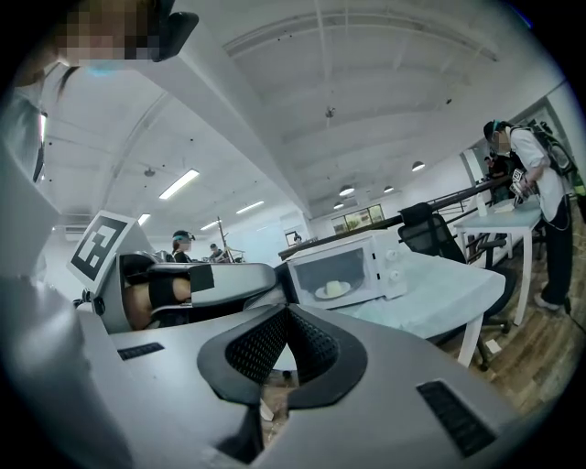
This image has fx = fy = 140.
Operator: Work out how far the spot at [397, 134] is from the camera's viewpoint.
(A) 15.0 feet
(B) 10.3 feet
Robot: (B)
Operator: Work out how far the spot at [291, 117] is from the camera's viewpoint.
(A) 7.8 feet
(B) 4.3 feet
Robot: (A)
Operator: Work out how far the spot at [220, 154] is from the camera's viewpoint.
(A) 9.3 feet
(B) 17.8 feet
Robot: (A)
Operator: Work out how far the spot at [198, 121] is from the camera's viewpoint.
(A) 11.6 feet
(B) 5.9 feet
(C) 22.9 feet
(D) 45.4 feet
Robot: (B)
